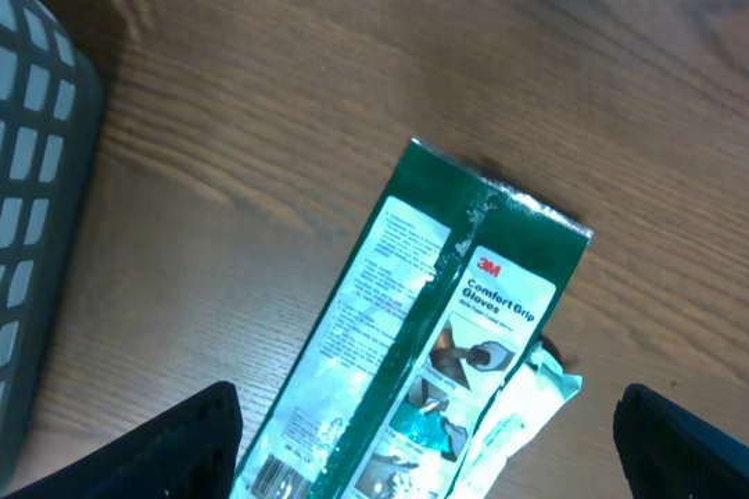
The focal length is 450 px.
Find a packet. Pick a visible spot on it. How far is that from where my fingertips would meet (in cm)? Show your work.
Where the fingertips would meet: pixel (420, 409), depth ≈ 9.5 cm
Packet: pixel (466, 254), depth ≈ 29.9 cm
Ahead = object depth − fingertip depth = 29.9 − 9.5 = 20.4 cm
Right of the fingertips ≈ 2.9 cm
Down from the fingertips ≈ -3.1 cm
Total distance = √(ahead² + right² + down²) = √(20.4² + 2.9² + (-3.1)²) = 20.8 cm
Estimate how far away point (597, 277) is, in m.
0.33
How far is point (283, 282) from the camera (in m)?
0.32
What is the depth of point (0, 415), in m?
0.27
